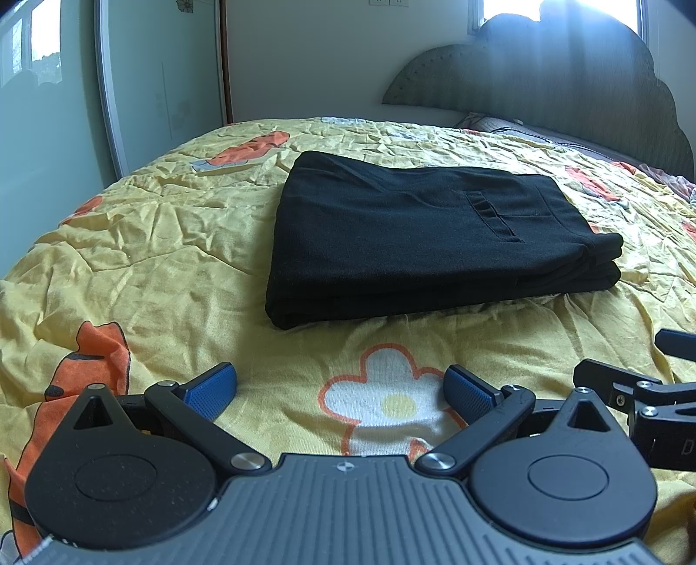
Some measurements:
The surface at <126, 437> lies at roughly 5.8 cm from the camera.
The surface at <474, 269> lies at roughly 16.7 cm from the camera.
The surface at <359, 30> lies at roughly 106.5 cm from the camera.
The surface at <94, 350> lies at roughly 14.3 cm from the camera.
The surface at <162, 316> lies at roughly 17.2 cm from the camera.
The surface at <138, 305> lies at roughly 17.8 cm from the camera.
